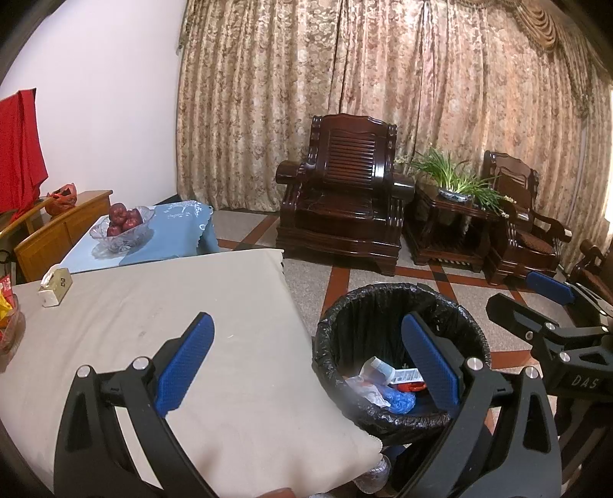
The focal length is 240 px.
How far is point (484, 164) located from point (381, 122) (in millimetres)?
1065

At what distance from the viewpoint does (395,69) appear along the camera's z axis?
4.895 ft

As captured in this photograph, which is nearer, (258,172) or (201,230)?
(201,230)

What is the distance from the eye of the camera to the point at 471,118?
1.490 meters

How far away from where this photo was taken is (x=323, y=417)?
0.894 feet

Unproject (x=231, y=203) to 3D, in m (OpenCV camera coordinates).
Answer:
(-0.817, -0.513, 2.387)

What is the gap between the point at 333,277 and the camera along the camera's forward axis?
142.2 centimetres

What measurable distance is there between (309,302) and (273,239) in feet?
2.434

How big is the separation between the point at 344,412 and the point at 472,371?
0.924ft

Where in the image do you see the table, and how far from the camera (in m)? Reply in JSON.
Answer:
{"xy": [161, 307], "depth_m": 0.436}

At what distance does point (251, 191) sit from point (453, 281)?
6.564 feet

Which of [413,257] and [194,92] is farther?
[194,92]

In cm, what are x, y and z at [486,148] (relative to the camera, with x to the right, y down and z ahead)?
(167.5, -96.6, 158.0)

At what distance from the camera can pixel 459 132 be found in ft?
5.194

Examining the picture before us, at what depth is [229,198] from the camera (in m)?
2.366

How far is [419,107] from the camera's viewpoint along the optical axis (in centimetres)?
157.2

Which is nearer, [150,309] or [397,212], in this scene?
[150,309]

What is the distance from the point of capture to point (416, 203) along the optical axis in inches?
69.54
